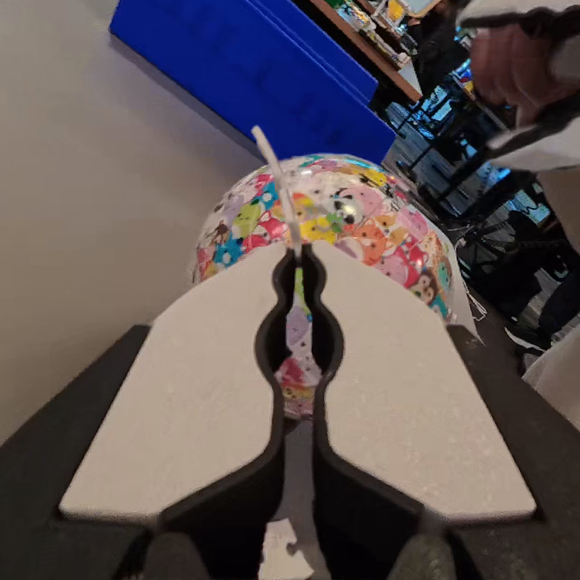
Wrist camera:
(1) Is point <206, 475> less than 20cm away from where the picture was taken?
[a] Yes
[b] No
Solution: a
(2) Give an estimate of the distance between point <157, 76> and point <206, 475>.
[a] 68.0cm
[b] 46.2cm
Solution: b
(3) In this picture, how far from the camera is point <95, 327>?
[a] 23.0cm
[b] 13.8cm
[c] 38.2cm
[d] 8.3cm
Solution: a
